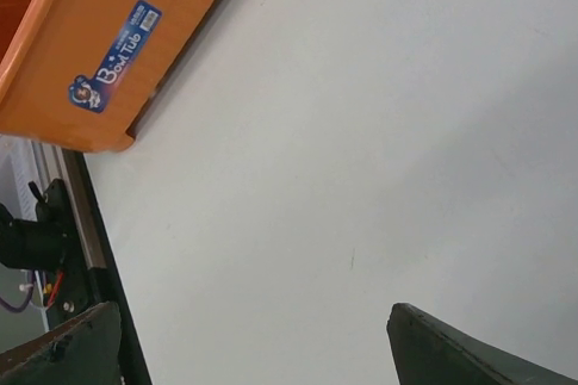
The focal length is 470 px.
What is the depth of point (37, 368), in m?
0.09
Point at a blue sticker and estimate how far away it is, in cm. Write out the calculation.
Position in the image: (89, 93)
Edges: (81, 107), (145, 2)
Span in the image = √((145 - 81)² + (107 - 2)²) = 123 px
Actual span ≈ 12.0 cm
Depth = focal length · actual span / span in the image = 470 · 12.0 / 123 = 45.9 cm
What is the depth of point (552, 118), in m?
0.27
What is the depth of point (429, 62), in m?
0.32
